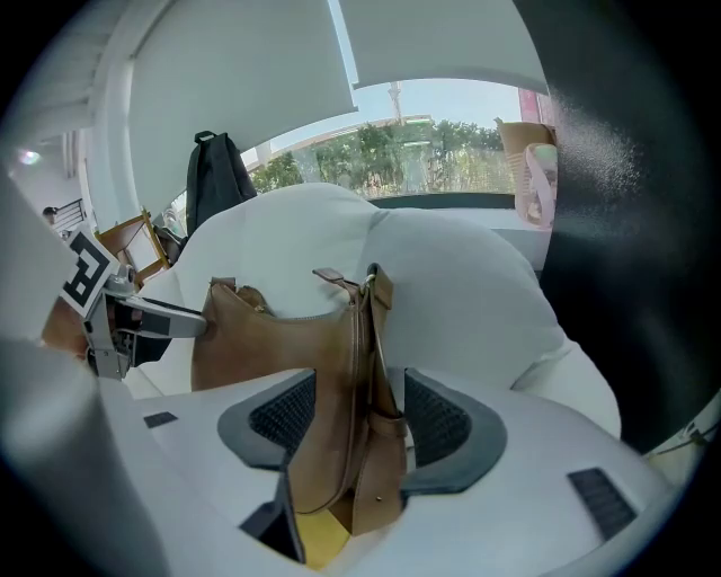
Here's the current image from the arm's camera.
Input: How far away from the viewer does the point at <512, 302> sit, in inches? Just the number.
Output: 4.7
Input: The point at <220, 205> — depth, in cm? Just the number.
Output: 45.4
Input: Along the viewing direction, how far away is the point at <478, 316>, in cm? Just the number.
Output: 12.6
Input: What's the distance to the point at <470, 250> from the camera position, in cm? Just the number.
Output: 15.0
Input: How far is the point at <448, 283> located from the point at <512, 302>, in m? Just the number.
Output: 0.061
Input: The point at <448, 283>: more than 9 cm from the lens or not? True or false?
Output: true
